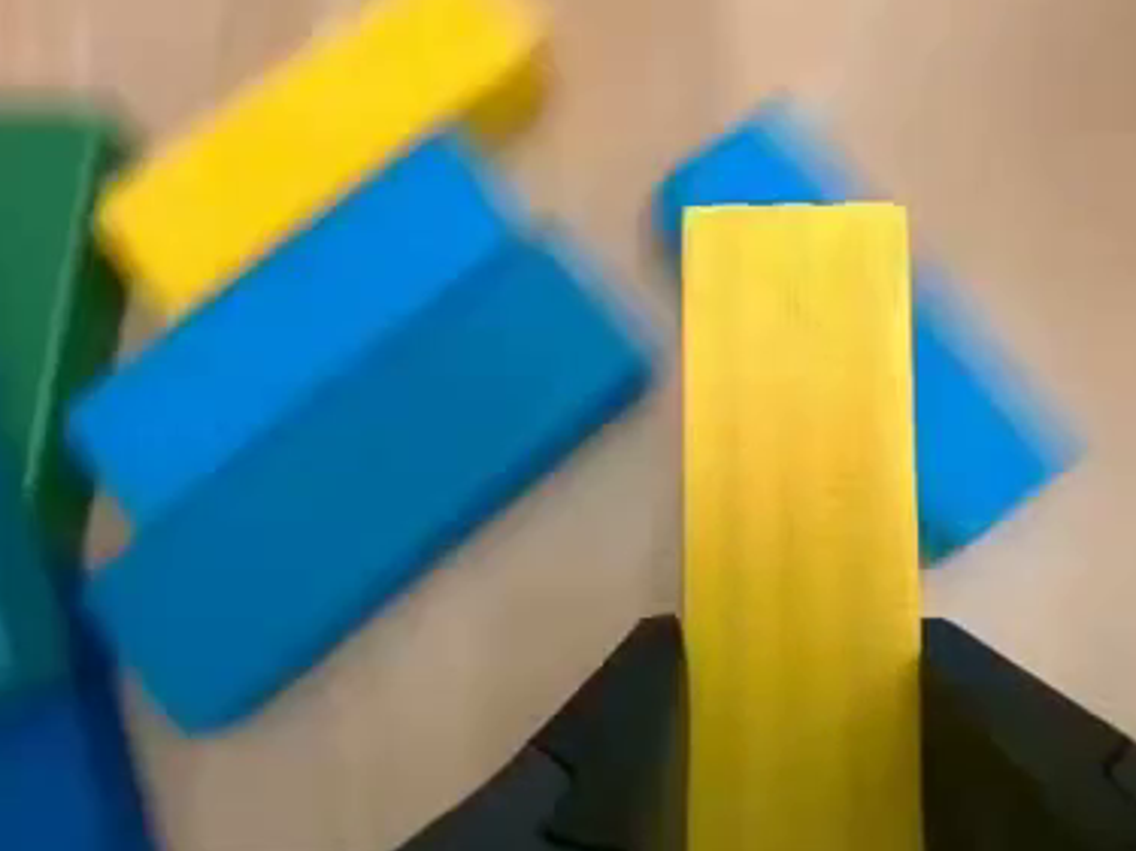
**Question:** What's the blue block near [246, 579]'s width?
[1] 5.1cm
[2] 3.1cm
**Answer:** [2] 3.1cm

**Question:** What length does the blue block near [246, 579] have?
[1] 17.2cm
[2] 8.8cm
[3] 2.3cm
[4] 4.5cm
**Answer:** [2] 8.8cm

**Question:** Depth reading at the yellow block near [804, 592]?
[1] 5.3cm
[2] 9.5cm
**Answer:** [2] 9.5cm

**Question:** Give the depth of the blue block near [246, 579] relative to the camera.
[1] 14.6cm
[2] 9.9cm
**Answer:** [1] 14.6cm

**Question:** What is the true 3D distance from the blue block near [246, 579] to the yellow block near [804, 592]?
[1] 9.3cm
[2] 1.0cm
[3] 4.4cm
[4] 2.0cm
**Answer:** [1] 9.3cm

